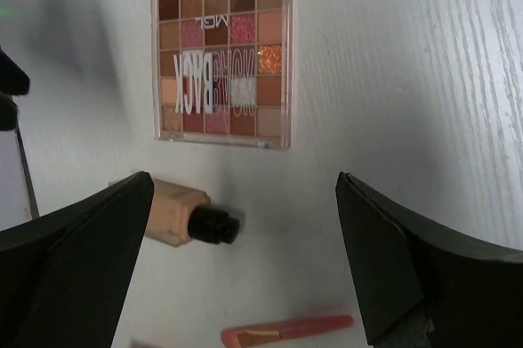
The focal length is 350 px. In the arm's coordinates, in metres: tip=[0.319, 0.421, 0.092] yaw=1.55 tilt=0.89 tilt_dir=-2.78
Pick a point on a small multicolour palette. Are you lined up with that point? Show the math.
Small multicolour palette: at (221, 29)
Going straight down, the gripper lands at: (298, 160)
Offset right in the image ≈ -0.051 m
Offset up in the image ≈ 0.082 m
Image right, in the arm's axes = (cos(yaw), sin(yaw)) = (cos(1.55), sin(1.55)) = (0.021, 1.000)
Image up, in the arm's axes = (-sin(yaw), cos(yaw)) = (-1.000, 0.021)
Move = offset right · image right + offset up · image up = -0.051 · (0.021, 1.000) + 0.082 · (-1.000, 0.021) = (-0.083, -0.049) m
Goal = tip + move = (0.319, 0.421) + (-0.083, -0.049) = (0.236, 0.372) m
Distance to move = √((-0.083)² + (-0.049)²) = 0.096 m
Lined up (within 0.02 m)? 0.096 ≥ 0.02, so no
